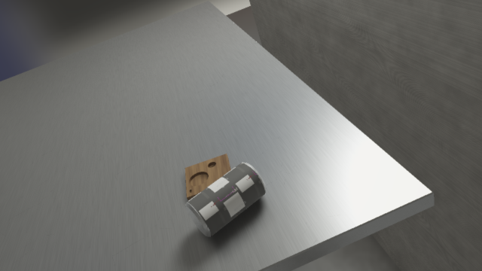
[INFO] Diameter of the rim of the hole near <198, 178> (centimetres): 4.0
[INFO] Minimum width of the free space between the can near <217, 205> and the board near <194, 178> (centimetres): 2.2
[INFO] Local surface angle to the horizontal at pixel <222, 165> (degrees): 0
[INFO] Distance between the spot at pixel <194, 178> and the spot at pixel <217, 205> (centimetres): 17.0
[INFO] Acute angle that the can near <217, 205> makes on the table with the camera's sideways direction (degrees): 37
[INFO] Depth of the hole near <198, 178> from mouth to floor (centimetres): 0.7
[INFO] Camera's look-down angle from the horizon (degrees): 33
